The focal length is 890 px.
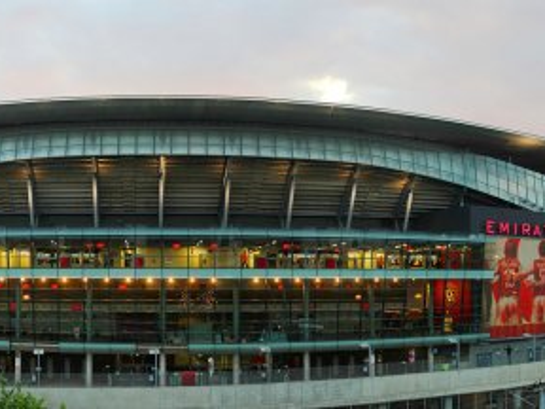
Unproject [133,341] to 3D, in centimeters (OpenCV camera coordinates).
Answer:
(-894, 885, 5701)

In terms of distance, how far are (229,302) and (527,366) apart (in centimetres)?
1827

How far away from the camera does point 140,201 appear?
64985 mm

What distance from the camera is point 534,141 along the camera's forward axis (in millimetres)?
73609

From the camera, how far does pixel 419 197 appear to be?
72.3 metres

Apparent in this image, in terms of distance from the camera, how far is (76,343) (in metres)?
56.3

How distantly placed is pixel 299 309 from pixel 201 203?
11.6 metres

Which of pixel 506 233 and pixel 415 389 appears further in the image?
pixel 506 233

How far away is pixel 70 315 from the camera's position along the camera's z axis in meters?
57.1

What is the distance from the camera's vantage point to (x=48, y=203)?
64.8m

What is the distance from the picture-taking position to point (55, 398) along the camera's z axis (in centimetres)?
4456

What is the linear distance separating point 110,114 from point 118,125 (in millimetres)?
1227

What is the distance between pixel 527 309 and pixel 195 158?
2786 centimetres

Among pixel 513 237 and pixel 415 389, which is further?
pixel 513 237

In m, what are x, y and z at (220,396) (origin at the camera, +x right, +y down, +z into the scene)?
(-2.65, 9.75, 45.43)

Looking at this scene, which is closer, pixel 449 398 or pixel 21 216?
pixel 449 398

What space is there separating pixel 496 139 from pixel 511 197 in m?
6.49

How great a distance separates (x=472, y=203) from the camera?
75.4m

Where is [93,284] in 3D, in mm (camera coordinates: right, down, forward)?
(-11529, 5211, 56910)

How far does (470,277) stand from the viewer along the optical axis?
6586cm

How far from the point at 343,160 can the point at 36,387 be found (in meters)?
28.7
